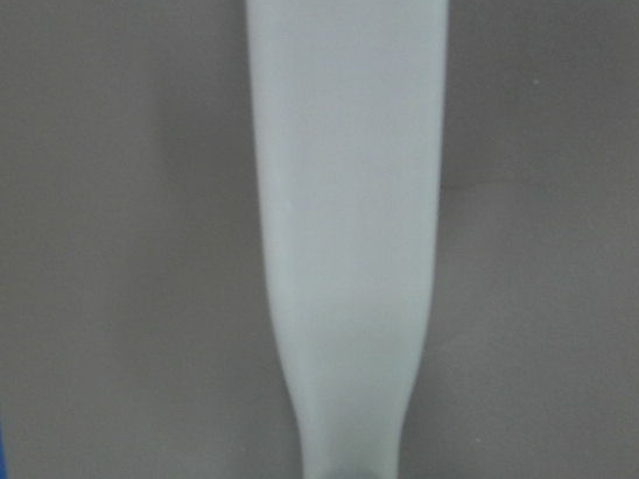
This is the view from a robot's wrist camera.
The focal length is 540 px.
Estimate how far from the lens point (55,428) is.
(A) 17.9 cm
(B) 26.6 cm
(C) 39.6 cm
B
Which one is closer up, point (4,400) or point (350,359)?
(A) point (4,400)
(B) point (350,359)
B
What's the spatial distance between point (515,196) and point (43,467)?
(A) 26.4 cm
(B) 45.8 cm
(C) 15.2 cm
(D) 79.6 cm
A
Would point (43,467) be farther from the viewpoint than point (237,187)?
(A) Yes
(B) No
A
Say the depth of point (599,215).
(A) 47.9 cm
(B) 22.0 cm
B
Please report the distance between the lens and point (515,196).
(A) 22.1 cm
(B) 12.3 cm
A
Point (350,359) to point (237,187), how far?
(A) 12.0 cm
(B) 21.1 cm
A
